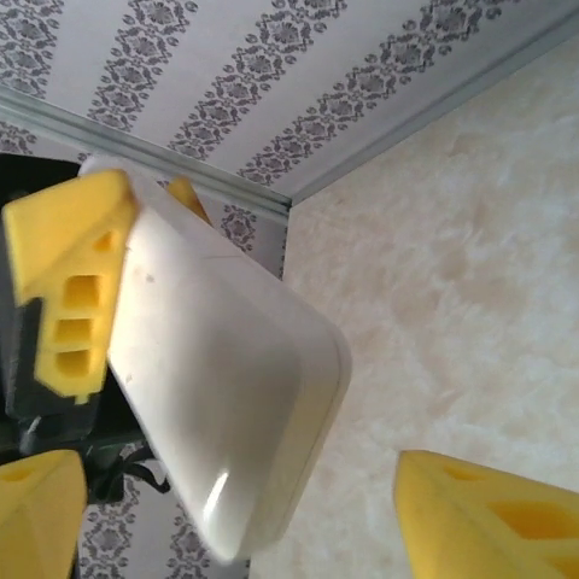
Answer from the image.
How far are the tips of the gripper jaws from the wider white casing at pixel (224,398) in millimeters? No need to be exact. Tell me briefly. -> I estimate 17 mm.
